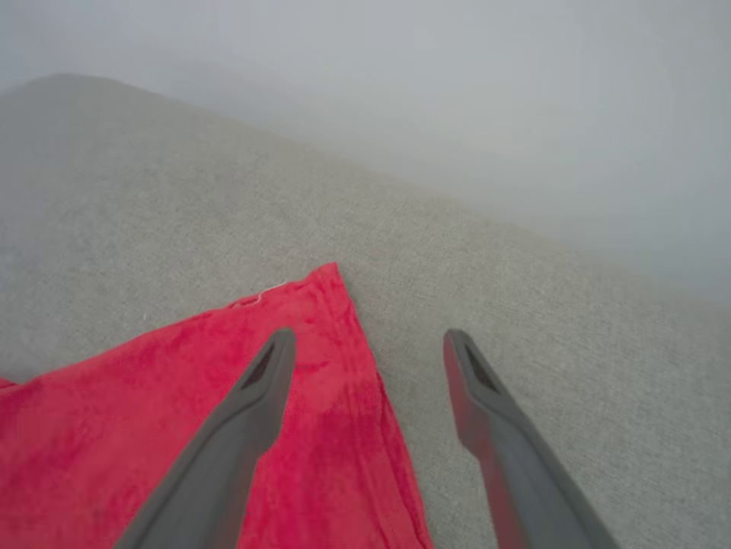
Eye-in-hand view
Is the camera closer to the point at column 607, row 193 than to the point at column 688, row 506? Answer yes or no.
No.
Which one is more in the foreground, the point at column 491, row 351 or the point at column 518, row 88? Tell me briefly.
The point at column 491, row 351 is closest.
Straight-line distance, the point at column 607, row 193 to the point at column 22, row 499 in mm? Tell me briefly.
532 mm or so.
Is distance camera to the point at column 225, row 194 smaller than 200 mm? Answer yes or no.
No.
Estimate the camera's range to the point at column 22, row 499. In mm, please. Tell me briefly.
I'd estimate 187 mm.
In this picture, how far from the camera is the point at column 698, row 282 in mm? Tell me briefly.
That's 439 mm.
